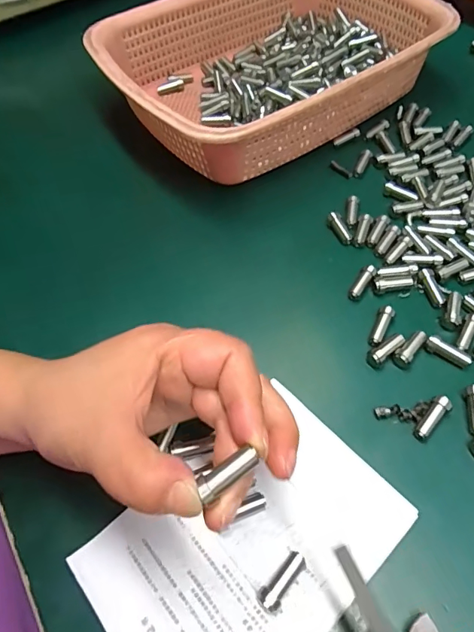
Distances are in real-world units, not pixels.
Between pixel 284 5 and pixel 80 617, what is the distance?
0.563 metres

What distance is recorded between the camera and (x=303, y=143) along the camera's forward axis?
0.375 meters

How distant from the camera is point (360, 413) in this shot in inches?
10.93

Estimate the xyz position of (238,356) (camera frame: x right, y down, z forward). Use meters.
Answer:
(0.001, 0.016, 0.197)

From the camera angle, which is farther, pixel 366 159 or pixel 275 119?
pixel 366 159

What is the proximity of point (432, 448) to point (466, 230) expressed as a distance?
0.165 meters

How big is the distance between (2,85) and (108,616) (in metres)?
0.601

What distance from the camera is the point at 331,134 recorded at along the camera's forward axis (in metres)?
0.386

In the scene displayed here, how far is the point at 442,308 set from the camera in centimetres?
30.1

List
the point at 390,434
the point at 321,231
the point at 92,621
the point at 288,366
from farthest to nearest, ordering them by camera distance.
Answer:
the point at 321,231 > the point at 288,366 > the point at 390,434 > the point at 92,621

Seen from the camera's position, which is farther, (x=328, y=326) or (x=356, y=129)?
(x=356, y=129)

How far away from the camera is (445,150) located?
0.382 metres

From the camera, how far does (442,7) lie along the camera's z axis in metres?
0.392

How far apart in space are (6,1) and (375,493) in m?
0.632

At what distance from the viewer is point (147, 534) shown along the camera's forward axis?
0.243 m

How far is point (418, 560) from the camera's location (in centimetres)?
23.8

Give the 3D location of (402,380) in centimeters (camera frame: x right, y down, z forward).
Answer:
(10.2, 3.9, 28.3)

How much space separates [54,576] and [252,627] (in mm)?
96

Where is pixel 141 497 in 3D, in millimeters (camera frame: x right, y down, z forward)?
(-33, 63, 171)

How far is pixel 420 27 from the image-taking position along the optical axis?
1.355 feet

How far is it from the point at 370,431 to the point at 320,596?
8.7 cm

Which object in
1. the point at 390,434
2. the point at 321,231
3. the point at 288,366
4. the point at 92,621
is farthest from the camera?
the point at 321,231
